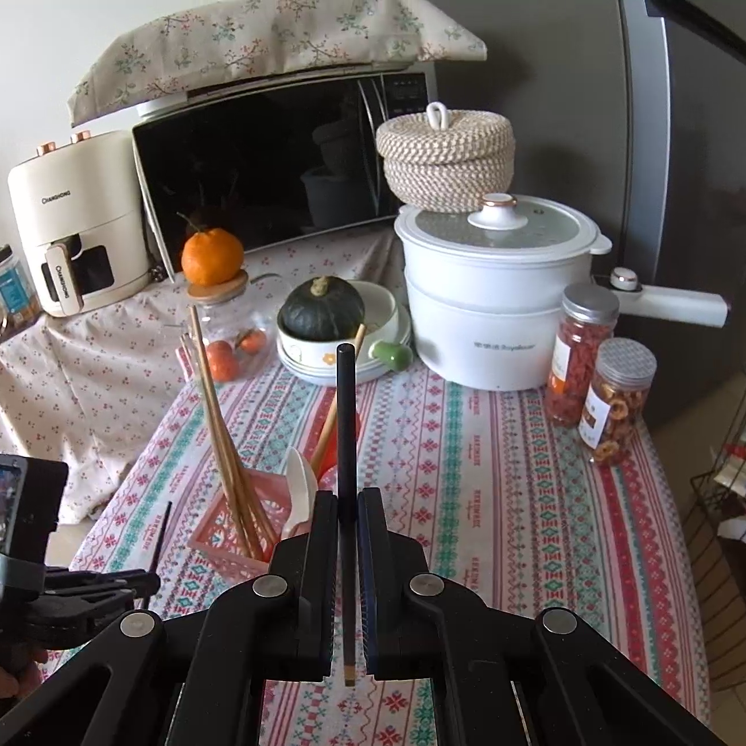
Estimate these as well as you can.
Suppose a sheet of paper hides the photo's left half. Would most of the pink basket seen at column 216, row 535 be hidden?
yes
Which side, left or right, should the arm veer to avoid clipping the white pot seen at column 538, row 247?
left
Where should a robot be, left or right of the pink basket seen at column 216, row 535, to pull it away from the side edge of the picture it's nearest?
right
